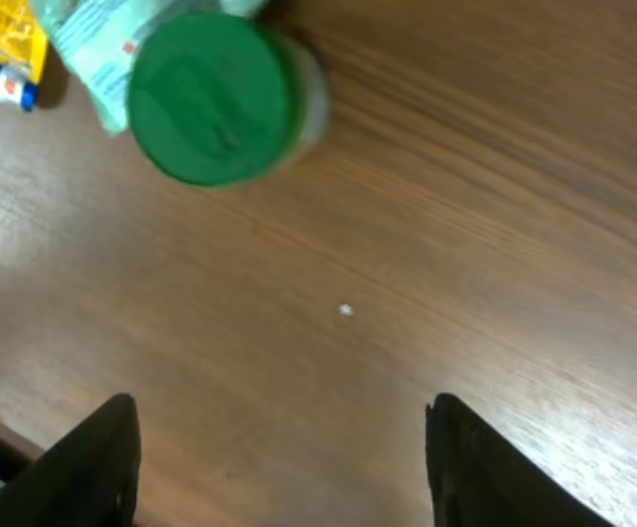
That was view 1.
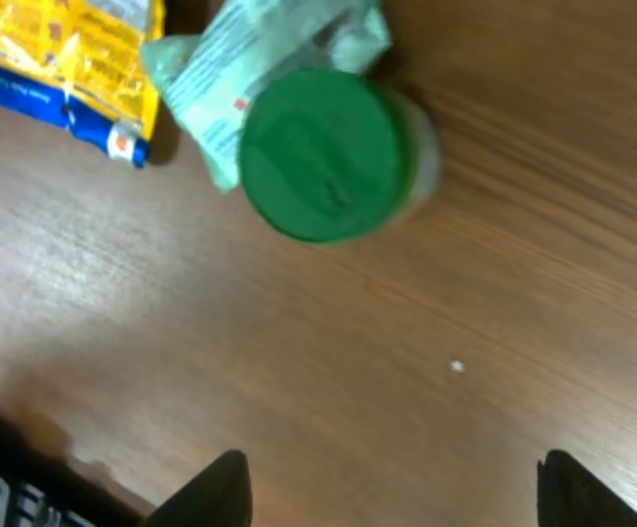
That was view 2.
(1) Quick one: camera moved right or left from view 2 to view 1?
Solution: right
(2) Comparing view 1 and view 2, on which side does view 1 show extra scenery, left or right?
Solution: right
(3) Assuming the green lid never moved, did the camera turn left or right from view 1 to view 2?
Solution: left
